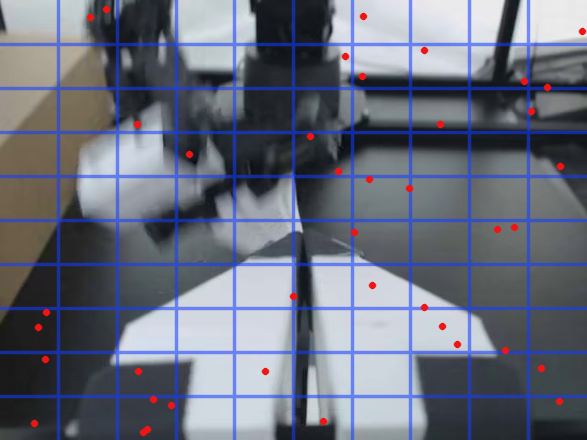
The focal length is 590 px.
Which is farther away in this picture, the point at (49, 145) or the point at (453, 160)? point at (453, 160)
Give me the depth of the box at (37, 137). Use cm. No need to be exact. 52
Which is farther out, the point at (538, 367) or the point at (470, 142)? point at (470, 142)
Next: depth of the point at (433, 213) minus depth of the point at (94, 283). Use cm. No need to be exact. 10
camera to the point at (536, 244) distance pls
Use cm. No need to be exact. 57
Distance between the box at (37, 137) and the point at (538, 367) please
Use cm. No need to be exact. 46
